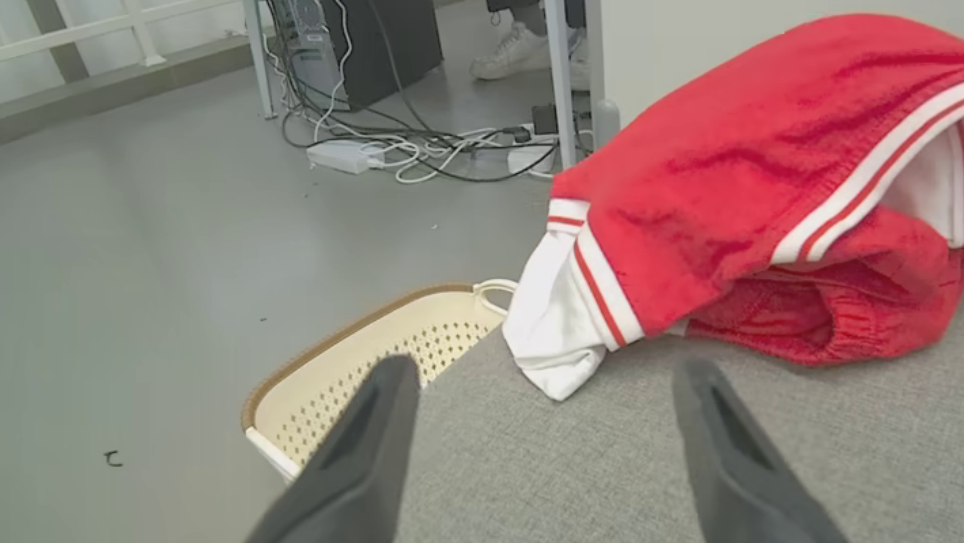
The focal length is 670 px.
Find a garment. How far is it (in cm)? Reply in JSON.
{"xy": [872, 157], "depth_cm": 23.4}
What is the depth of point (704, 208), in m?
0.26
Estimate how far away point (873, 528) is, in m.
0.21
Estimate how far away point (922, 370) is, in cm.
25.9
